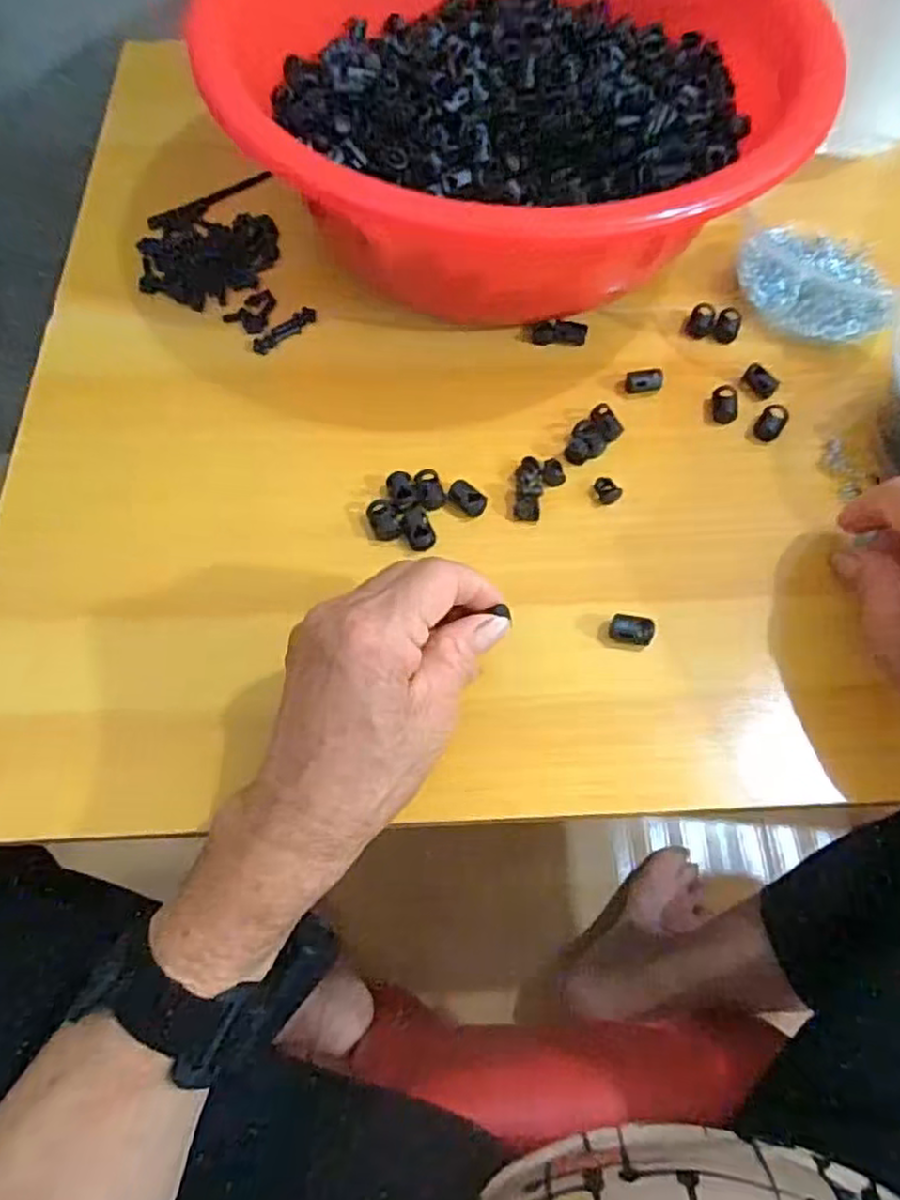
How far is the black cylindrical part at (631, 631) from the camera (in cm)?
33.4
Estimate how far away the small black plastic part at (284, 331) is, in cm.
40.9
